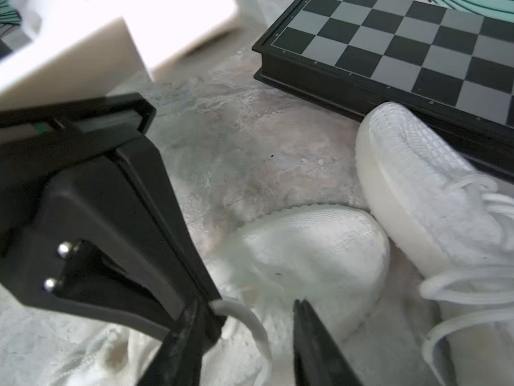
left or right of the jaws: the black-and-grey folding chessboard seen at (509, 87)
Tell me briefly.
Going by the photo, right.
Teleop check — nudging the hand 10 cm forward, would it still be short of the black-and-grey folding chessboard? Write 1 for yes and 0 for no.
1
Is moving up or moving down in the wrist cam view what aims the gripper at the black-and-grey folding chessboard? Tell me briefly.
Up, in its own frame.
